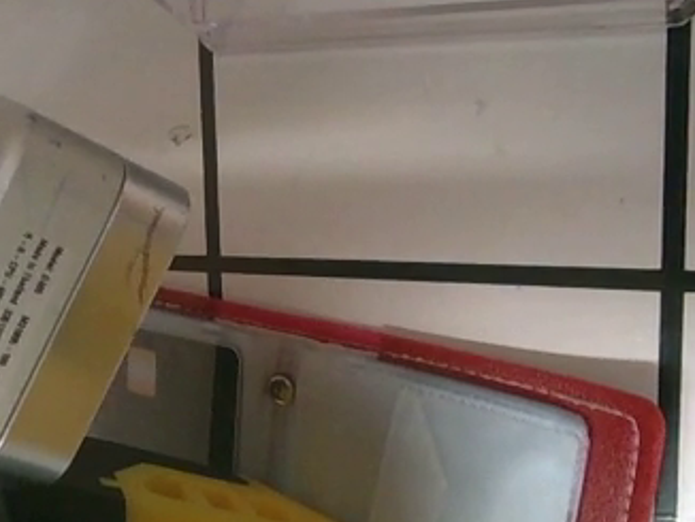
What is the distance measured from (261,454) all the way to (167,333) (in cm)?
3.7

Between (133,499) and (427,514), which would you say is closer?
(133,499)

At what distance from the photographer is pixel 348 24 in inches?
6.85

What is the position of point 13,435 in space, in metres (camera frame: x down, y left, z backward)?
(0.023, 0.044, -0.108)

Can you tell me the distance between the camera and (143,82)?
0.654ft

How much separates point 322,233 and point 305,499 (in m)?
0.06

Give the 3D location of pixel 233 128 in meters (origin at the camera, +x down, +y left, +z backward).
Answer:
(-0.030, 0.026, -0.190)

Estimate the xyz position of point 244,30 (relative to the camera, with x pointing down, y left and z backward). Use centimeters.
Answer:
(-5.0, 2.3, -18.5)

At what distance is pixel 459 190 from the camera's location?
0.17m

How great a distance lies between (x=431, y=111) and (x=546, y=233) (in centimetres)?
3.3

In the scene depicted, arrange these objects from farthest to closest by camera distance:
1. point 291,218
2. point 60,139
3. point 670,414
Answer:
point 291,218 > point 670,414 > point 60,139

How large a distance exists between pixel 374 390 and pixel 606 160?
0.07 metres

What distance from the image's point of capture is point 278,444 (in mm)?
187

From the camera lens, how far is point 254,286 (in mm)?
191

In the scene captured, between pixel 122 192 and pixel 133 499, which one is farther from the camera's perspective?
pixel 133 499

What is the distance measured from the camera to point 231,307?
19.4 cm

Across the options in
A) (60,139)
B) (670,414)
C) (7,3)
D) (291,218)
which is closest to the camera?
(60,139)

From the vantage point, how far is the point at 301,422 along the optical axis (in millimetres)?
184

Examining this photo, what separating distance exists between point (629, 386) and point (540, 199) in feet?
0.13

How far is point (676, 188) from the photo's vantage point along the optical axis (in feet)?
0.49

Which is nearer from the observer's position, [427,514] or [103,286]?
[103,286]

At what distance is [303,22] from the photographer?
178mm

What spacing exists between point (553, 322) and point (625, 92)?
4.4 cm
